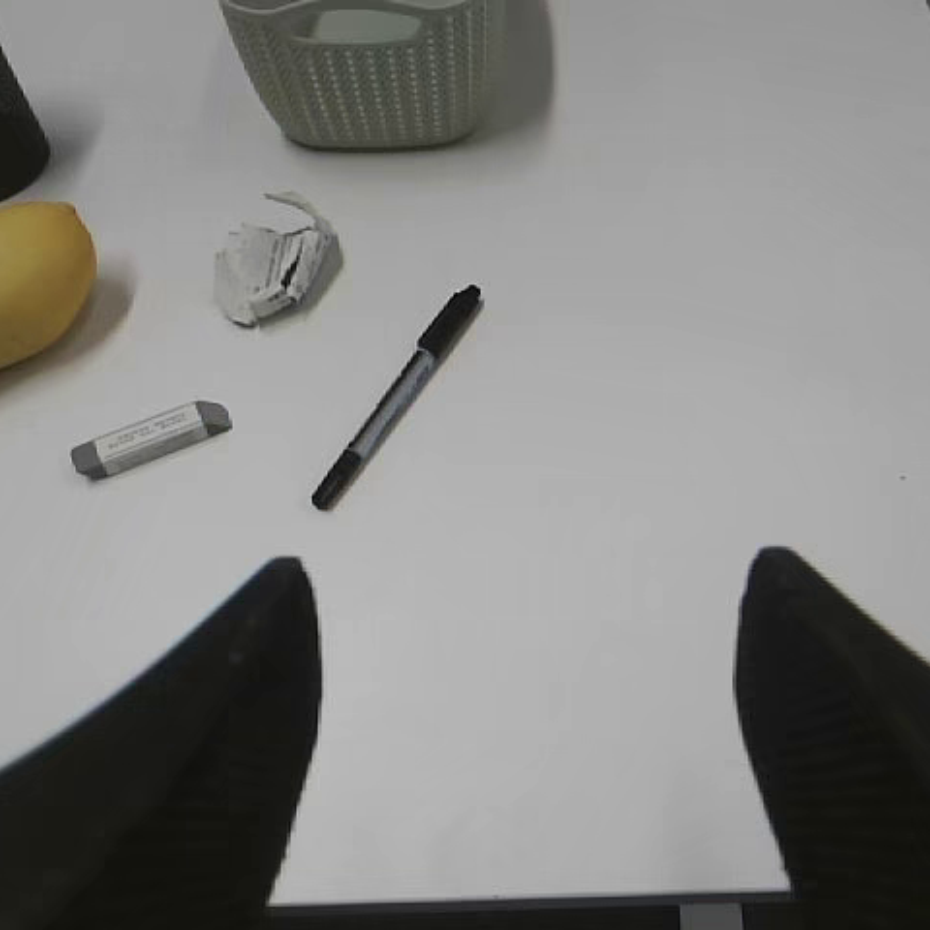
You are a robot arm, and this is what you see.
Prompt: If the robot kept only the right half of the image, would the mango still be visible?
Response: no

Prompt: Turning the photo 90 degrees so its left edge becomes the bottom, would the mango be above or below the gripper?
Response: below

